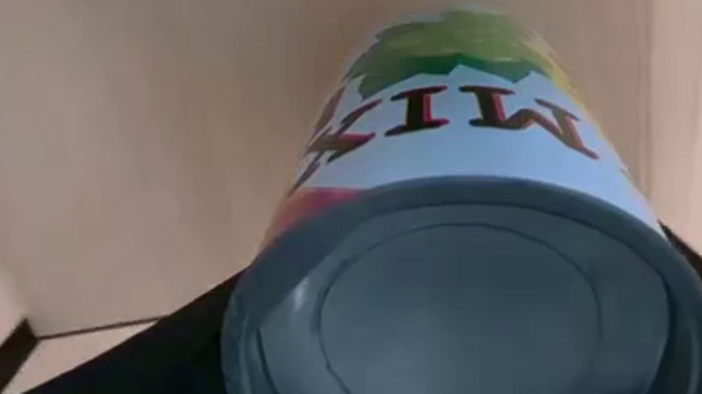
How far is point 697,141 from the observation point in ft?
0.74

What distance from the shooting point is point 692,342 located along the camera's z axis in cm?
7.3

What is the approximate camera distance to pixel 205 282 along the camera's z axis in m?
0.19

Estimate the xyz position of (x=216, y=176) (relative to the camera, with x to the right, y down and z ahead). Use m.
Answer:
(-0.039, -0.006, 0.176)

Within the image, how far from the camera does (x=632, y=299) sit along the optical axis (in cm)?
7.4

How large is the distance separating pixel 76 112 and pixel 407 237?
12.7 centimetres

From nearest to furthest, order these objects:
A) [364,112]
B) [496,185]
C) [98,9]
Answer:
1. [496,185]
2. [364,112]
3. [98,9]

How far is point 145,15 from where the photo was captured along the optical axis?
0.520 feet

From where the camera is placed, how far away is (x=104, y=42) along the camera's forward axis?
160 mm

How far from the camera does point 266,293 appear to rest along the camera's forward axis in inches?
2.84

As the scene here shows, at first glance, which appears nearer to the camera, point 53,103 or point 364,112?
point 364,112

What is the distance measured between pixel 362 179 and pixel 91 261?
14.1cm

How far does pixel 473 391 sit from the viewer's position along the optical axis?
0.08m

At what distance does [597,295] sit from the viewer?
7.6cm

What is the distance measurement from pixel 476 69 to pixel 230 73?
90 mm

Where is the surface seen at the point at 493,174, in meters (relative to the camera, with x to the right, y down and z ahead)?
(0.016, -0.002, 0.064)

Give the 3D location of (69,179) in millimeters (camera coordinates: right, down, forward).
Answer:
(-80, -5, 174)

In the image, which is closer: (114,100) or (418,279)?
(418,279)

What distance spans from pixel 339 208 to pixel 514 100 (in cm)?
3.4

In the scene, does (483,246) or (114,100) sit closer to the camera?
(483,246)

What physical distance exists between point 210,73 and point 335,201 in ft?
0.36

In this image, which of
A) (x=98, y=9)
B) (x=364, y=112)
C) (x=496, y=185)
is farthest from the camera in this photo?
(x=98, y=9)

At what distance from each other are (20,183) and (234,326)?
0.415 feet
